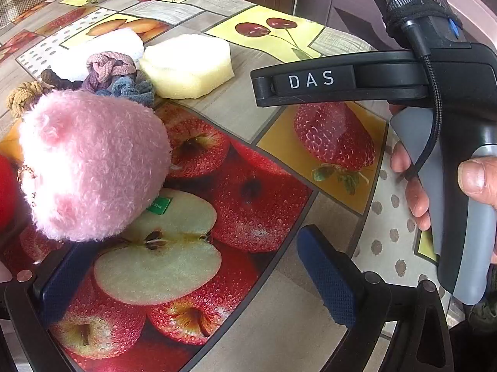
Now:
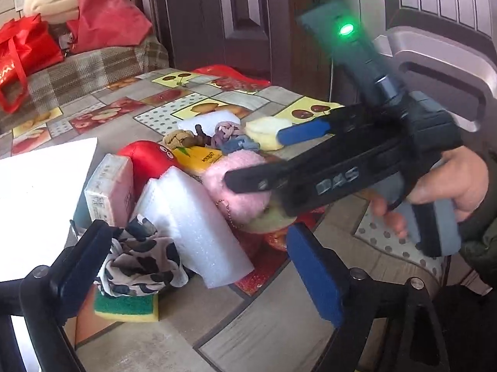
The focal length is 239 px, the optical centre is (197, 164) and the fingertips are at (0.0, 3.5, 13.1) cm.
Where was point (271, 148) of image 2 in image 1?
[185, 95]
